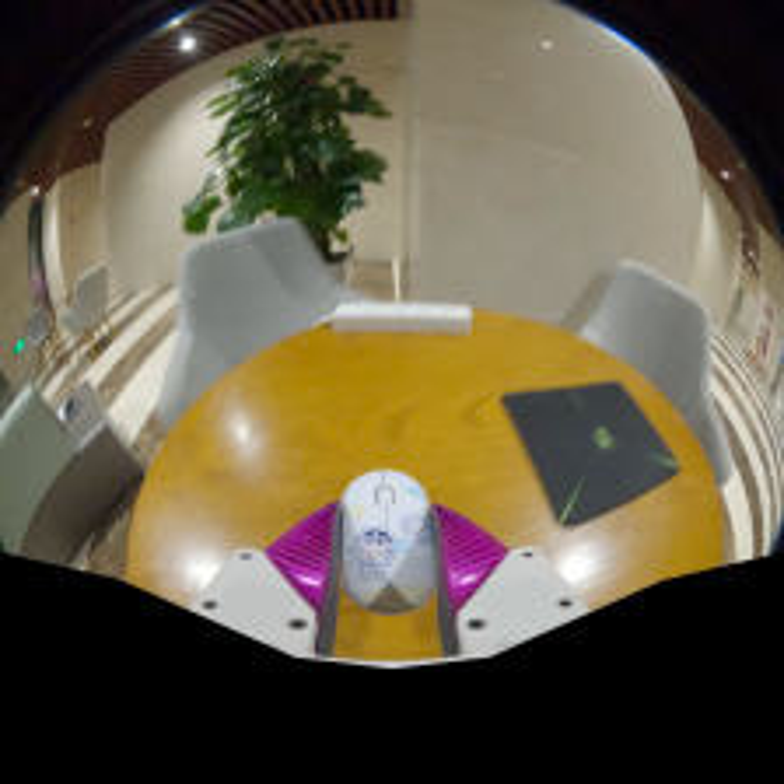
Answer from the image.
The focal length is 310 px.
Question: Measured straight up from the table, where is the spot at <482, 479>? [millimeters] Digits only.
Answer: 0

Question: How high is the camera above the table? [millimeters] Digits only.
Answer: 261

